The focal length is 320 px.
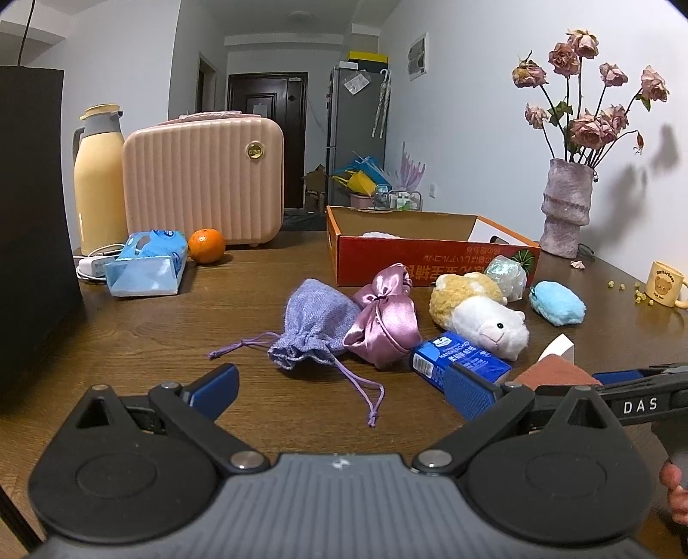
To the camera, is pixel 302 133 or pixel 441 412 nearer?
pixel 441 412

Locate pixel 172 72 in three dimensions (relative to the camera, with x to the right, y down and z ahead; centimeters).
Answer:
(-141.6, -178.9, 195.5)

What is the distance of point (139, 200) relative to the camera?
0.48 m

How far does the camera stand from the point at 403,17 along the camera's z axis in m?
2.06

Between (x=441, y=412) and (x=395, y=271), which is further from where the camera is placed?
(x=395, y=271)

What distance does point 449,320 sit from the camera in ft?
1.01

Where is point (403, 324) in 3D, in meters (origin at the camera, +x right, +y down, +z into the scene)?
(0.050, 0.031, 0.259)

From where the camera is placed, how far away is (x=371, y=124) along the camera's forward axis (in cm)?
282.3

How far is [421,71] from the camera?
6.174 ft

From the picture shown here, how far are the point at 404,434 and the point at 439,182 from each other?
74.05 inches

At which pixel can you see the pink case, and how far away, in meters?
(201,184), 0.494 meters

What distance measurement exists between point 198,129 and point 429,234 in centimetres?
48.5

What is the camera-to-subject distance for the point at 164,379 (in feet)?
0.78

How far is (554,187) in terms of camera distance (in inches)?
24.66

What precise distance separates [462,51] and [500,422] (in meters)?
1.95

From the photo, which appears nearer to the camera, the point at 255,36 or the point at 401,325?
the point at 401,325

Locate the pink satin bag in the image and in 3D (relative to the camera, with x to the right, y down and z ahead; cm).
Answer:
[387,318], at (3.7, 2.6, 26.6)

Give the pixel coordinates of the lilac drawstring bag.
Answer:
[316,329]

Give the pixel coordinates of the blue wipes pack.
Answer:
[145,268]

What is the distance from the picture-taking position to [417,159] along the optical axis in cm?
216.1

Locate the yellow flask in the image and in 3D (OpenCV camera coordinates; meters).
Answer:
(99,181), at (-0.458, -0.200, 0.455)

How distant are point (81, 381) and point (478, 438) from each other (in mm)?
310
